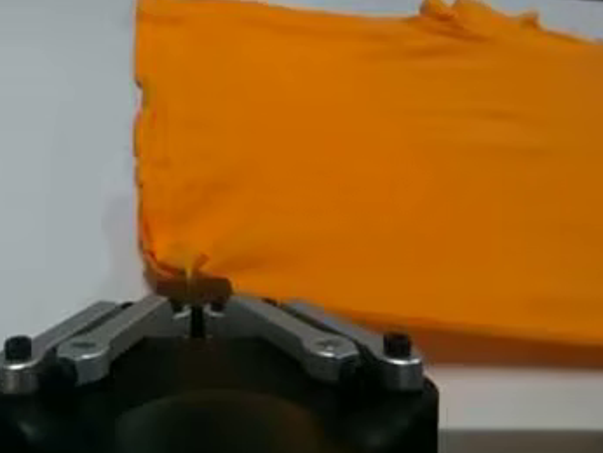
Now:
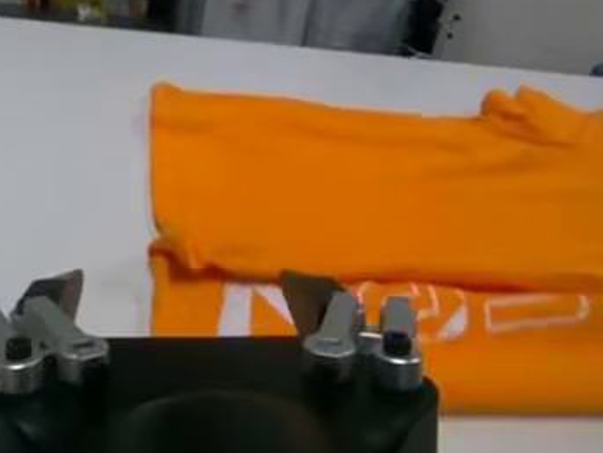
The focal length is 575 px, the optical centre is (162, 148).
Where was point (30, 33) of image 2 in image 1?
out of view
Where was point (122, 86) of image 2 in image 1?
[116, 2]
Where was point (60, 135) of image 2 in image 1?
[64, 39]
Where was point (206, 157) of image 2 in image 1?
[186, 56]
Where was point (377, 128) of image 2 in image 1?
[334, 35]
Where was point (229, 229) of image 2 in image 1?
[200, 104]
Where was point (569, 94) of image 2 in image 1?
[515, 11]
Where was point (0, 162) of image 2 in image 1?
[17, 59]
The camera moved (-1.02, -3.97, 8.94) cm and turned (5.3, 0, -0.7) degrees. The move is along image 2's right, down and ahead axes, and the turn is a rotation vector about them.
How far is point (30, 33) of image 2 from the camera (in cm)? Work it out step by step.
Match in image 1: out of view, so can't triangulate
Depth ≈ 59.4 cm
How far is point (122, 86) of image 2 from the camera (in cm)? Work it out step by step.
Match in image 1: (116, 2)
Lens distortion: small
Corrected for the turn = (116, 2) rotated by (-5.3, 0, 0.7) degrees = (118, 57)
Shift in y = 57 - 86 = -29 px
Pixels from centre = 57 - 148 = -91 px
Depth = (focal length · move down - pixels from centre · move ahead) / shift = (575 · (-3.97) - (-91) · 8.94) / (-29) = (-2282.75 - (-813.54)) / (-29) = -1469.21 / (-29) = 50.7 cm
